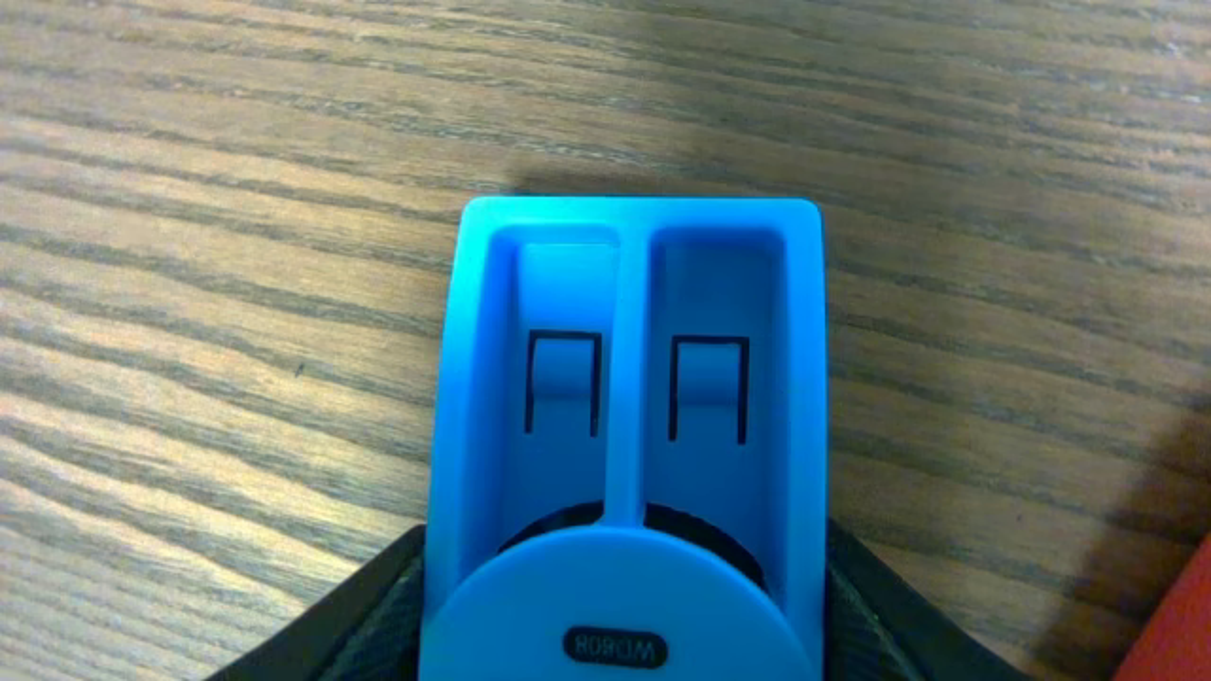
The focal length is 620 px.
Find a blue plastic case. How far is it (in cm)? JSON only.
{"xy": [625, 549], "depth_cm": 7.0}
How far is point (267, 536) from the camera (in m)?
0.111
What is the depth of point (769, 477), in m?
0.084
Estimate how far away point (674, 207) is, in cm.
8.7
